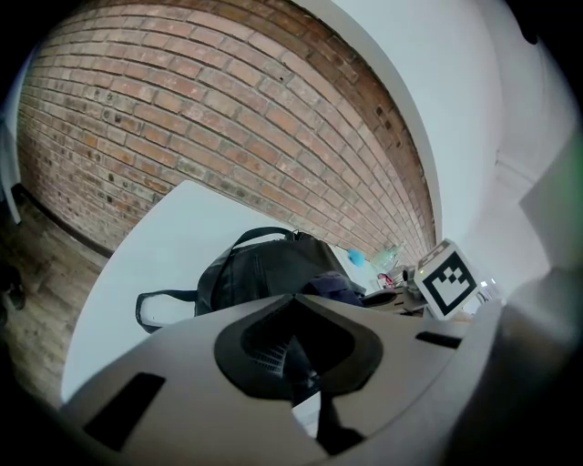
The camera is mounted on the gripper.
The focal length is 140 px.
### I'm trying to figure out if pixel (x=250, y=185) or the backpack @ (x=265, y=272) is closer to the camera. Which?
The backpack @ (x=265, y=272).

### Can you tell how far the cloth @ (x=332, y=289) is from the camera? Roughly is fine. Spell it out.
Twenty-one centimetres.

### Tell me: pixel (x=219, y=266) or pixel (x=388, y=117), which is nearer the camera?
Pixel (x=219, y=266).

